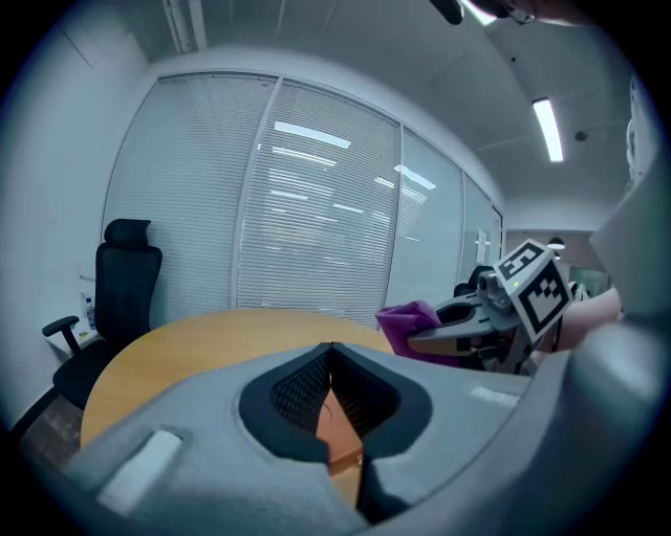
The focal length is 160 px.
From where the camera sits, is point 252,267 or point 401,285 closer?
point 252,267

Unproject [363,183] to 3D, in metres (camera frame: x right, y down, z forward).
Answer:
(0.215, -0.604, 1.083)

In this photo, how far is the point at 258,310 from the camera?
800 millimetres

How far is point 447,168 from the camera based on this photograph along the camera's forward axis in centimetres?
142.1

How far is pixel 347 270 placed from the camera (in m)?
1.112

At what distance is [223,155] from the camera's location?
29.58 inches

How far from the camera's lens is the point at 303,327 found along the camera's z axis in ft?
2.274

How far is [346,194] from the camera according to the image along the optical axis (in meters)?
1.049

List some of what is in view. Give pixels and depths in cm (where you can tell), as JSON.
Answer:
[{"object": "box", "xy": [333, 425]}, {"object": "cloth", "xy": [410, 320], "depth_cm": 16.4}]

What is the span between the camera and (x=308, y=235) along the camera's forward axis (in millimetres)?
993

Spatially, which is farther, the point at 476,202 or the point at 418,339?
the point at 476,202

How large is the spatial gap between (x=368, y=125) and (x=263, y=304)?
159.7 centimetres

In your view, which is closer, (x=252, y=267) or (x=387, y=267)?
(x=252, y=267)

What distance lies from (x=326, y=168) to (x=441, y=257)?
4.587 ft

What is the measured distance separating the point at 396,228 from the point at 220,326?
1.304 metres

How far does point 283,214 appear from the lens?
0.925 metres

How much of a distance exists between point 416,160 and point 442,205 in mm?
542

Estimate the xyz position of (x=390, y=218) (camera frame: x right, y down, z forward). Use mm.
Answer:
(449, -376, 1194)
